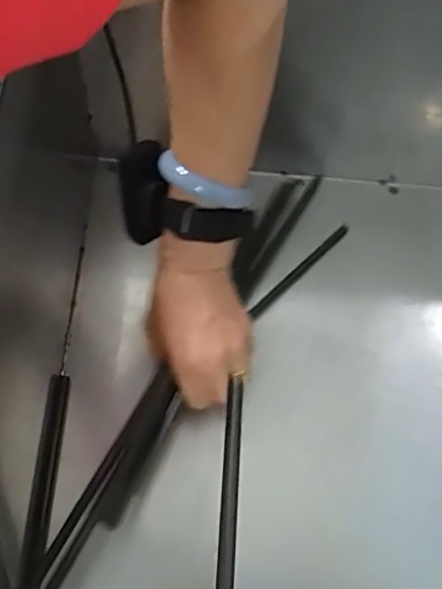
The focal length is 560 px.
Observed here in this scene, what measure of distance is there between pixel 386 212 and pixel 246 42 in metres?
0.320

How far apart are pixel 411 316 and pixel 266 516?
234mm

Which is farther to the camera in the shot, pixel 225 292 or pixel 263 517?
pixel 263 517

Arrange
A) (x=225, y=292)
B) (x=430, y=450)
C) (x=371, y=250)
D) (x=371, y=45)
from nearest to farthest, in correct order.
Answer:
(x=225, y=292), (x=430, y=450), (x=371, y=250), (x=371, y=45)

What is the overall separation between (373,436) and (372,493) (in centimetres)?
5.2

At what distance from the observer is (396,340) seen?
0.523 m

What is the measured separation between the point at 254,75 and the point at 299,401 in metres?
0.290

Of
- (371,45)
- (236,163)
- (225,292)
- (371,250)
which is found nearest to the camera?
(236,163)

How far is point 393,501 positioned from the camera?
0.489 metres

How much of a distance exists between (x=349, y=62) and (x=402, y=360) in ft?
1.202

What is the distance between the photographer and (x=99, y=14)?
0.238 m

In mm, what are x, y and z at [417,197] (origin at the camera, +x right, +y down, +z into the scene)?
(198, -94, 597)

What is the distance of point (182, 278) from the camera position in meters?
0.418

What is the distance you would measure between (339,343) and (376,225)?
5.66 inches

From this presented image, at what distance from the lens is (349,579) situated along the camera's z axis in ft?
1.571

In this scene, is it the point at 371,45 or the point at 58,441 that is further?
the point at 371,45

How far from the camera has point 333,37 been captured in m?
0.682

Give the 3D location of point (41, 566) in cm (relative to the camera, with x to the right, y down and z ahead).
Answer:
(-13.7, 20.8, 39.6)

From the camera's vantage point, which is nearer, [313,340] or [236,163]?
[236,163]

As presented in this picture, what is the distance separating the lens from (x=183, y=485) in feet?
1.669

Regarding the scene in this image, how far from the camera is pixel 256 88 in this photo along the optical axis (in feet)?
1.137

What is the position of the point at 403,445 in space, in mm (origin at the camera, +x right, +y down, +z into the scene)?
(162, 136, 492)

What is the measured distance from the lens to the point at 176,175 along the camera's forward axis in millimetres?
387
